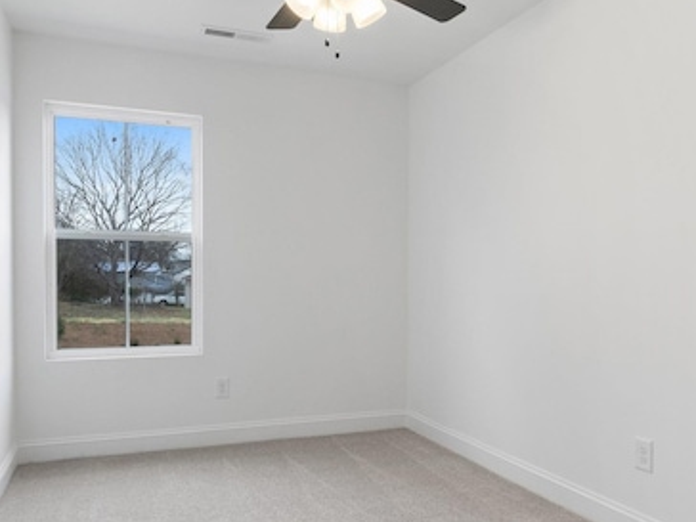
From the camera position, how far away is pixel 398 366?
4.60m

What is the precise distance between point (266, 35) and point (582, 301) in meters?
2.37

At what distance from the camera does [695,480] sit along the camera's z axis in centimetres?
233

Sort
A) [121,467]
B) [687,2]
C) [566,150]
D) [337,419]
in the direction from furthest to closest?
1. [337,419]
2. [121,467]
3. [566,150]
4. [687,2]

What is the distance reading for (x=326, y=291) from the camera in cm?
444

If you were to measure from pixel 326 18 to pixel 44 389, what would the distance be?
9.17 ft

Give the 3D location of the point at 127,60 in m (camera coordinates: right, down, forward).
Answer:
(-1.38, -1.25, 4.01)

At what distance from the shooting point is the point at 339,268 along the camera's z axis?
4476mm

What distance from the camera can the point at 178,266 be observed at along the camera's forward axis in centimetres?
420

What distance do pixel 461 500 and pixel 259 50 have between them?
116 inches

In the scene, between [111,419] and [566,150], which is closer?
[566,150]

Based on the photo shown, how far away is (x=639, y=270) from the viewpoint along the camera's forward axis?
8.59ft

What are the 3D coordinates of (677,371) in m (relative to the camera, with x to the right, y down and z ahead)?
(1.32, 0.44, 2.42)

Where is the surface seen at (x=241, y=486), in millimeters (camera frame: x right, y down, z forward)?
(-572, 1225, 3326)

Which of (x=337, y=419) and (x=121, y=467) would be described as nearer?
(x=121, y=467)

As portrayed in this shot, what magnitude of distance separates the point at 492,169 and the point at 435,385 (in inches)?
60.2

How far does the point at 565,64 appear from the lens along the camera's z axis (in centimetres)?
308

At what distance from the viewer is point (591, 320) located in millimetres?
2870

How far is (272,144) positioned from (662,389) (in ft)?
9.51

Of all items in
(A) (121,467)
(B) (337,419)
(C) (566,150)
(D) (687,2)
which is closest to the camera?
(D) (687,2)

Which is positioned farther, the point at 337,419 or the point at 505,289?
the point at 337,419

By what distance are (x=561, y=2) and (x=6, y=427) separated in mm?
3680

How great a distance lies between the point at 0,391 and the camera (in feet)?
10.8
